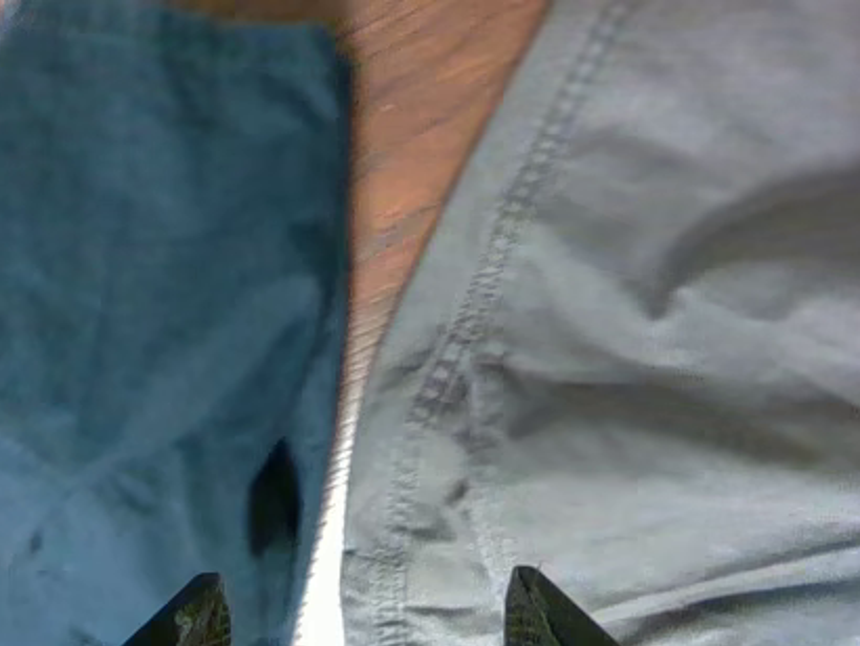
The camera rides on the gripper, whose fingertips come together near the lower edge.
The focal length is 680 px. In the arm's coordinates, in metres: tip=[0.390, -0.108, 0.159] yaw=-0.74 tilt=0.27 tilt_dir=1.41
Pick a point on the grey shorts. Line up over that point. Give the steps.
Grey shorts: pixel (705, 315)
Spot straight below the gripper: (433, 379)
Offset right in the picture ≈ 0.093 m
Offset up in the picture ≈ 0.027 m
Picture right, in the arm's axes = (cos(yaw), sin(yaw)) = (cos(-0.74), sin(-0.74)) = (0.738, -0.674)
Picture up, in the arm's axes = (-sin(yaw), cos(yaw)) = (0.674, 0.738)
Move = offset right · picture right + offset up · picture up = 0.093 · (0.738, -0.674) + 0.027 · (0.674, 0.738) = (0.087, -0.043) m
Goal = tip + move = (0.390, -0.108) + (0.087, -0.043) = (0.477, -0.151) m
Distance to move = √(0.087² + (-0.043)²) = 0.097 m
Lined up before moving (within 0.02 m)? 0.097 ≥ 0.02, so no
